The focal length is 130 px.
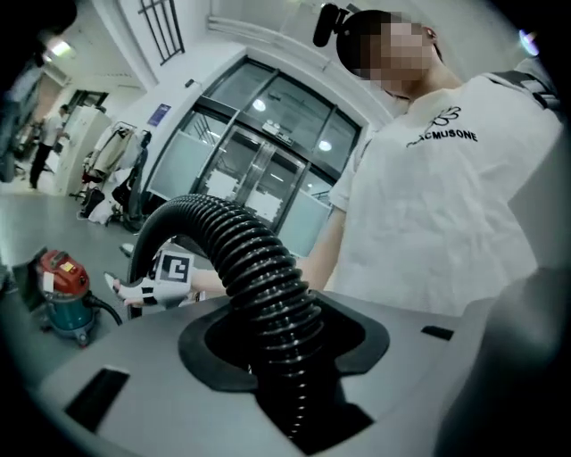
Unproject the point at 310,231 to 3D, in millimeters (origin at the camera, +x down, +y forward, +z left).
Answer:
(129, 2847, -566)

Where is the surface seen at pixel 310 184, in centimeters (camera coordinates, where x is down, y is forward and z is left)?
(-88.1, 278.4, -56.5)

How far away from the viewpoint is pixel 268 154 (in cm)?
238.5

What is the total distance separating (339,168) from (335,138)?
2.501 ft

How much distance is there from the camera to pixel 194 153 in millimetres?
2039

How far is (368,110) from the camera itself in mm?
2485

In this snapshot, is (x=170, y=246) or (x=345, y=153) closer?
(x=170, y=246)

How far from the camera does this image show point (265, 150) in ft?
7.745

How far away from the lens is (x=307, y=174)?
2709 millimetres

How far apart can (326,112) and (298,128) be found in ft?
3.447

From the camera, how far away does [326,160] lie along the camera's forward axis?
2.840 meters

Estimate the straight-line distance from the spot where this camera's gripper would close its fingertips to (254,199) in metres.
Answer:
2.429

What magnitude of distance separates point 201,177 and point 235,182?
612 millimetres

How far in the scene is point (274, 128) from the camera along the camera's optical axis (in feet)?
7.418

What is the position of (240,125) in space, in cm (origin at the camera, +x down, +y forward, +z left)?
(-191.2, 216.7, 83.6)

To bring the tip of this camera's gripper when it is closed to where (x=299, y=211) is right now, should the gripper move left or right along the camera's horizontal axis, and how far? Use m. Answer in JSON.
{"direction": "right", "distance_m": 0.296}

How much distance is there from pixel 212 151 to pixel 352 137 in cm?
339.1

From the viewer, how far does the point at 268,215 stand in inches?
99.59

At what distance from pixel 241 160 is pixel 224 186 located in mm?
567

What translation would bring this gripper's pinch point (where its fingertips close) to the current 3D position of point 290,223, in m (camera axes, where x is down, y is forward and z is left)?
(-0.094, 2.588, -0.112)

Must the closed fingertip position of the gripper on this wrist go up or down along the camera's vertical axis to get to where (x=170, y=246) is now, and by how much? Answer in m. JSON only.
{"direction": "down", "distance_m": 0.308}

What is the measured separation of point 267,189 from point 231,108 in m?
1.776

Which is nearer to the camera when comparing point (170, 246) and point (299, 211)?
point (170, 246)

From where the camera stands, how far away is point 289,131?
2.535 metres
